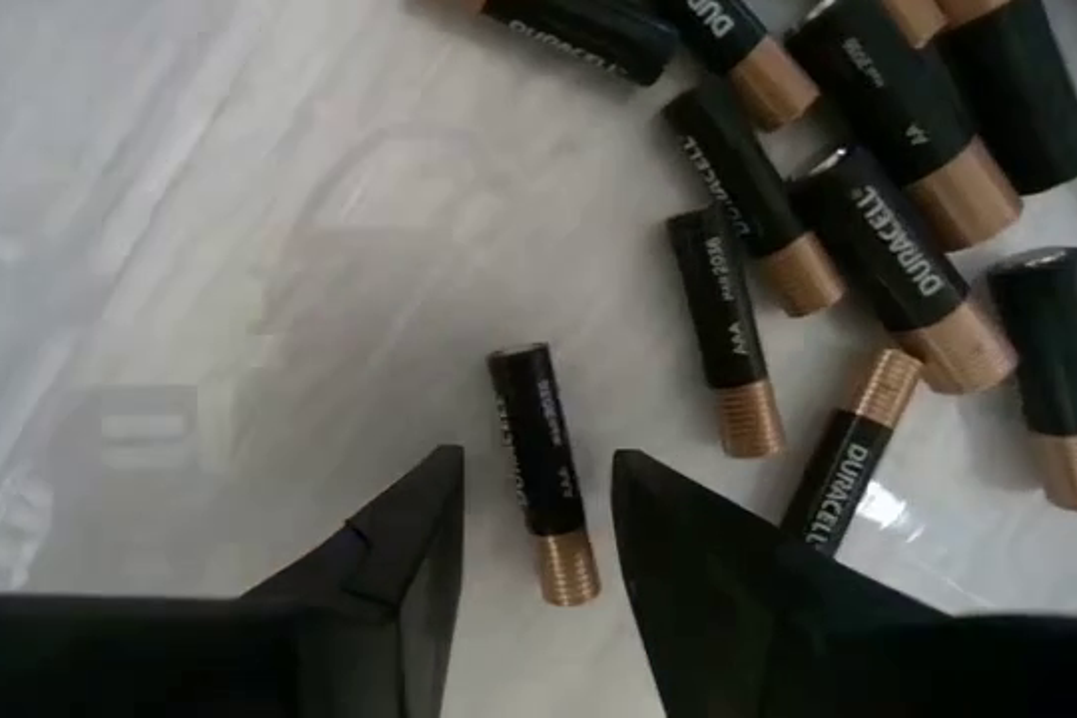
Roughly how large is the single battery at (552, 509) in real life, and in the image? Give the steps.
Actual size: about 4.2 cm
Opposite edges: (517, 351), (573, 604)
Size in the image = sqrt((573 - 517)^2 + (604 - 351)^2) = 259 px
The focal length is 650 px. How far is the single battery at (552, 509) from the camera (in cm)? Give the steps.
Depth = focal length * actual size / size in the image = 650 * 4.2 / 259 = 10.5 cm
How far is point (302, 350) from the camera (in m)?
0.098
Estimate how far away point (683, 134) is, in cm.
9.9
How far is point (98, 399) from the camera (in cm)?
9.5
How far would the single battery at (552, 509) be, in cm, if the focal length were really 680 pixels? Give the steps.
Depth = focal length * actual size / size in the image = 680 * 4.2 / 259 = 11.0 cm
